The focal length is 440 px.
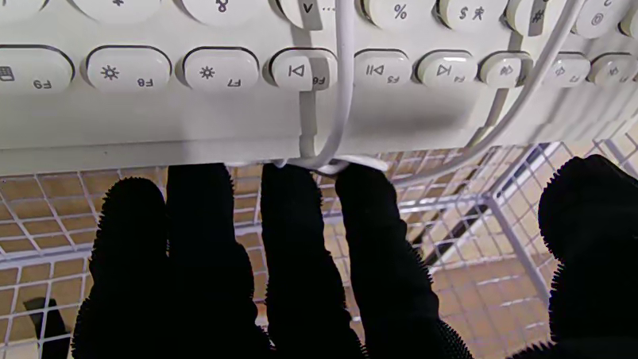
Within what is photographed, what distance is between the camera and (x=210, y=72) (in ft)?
0.316

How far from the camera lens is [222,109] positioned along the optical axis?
104mm

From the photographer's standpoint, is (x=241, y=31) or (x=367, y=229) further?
(x=367, y=229)

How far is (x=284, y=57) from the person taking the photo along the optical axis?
9.5 cm

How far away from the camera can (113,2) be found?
81 mm

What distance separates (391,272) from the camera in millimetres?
116

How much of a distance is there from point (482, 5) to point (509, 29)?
1.1cm

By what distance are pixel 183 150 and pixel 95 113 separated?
21 millimetres

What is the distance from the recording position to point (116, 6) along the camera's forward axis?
8.2 centimetres

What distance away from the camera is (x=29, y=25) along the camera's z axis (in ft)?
0.275

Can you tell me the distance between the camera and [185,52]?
0.093 meters

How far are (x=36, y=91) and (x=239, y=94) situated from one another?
0.135 feet

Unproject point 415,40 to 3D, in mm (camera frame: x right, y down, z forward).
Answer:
(23, -32, 98)

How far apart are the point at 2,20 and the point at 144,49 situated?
24 mm

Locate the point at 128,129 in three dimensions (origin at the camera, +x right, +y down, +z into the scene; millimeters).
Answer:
(-45, -12, 105)

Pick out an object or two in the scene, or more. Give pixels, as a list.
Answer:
- loose cable [342, 18]
